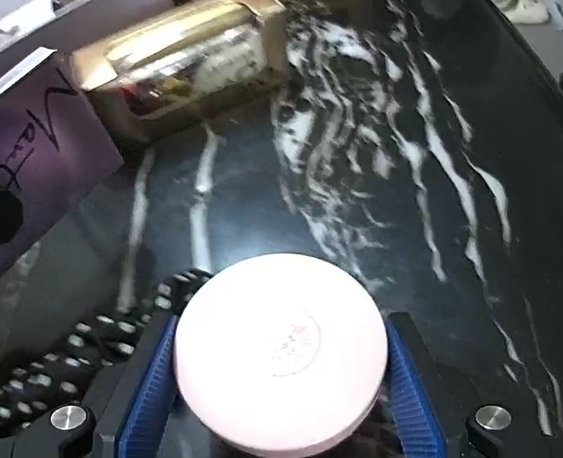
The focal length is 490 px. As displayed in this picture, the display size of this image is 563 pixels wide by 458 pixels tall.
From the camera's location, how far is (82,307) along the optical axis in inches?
7.01

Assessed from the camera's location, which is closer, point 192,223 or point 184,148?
point 192,223

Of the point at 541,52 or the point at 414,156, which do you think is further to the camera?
the point at 541,52

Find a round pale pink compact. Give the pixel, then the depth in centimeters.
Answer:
(280, 358), 10.6 centimeters

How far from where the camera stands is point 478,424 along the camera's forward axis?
7.8cm

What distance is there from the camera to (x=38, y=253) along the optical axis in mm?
197

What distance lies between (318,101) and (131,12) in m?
0.12

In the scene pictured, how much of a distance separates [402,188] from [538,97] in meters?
0.10

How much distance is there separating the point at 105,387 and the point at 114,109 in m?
0.15

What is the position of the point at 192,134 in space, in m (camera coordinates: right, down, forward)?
(-0.043, -0.045, 0.230)

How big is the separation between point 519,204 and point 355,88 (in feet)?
0.33

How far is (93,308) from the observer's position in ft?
0.58

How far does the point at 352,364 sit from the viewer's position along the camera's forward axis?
104mm

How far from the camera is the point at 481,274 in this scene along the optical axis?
16.5 centimetres

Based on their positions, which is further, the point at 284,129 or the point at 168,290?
the point at 284,129

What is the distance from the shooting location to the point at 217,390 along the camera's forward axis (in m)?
0.10

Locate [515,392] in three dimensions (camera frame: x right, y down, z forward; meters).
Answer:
(0.075, 0.053, 0.138)

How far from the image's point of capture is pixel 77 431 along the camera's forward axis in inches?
2.97
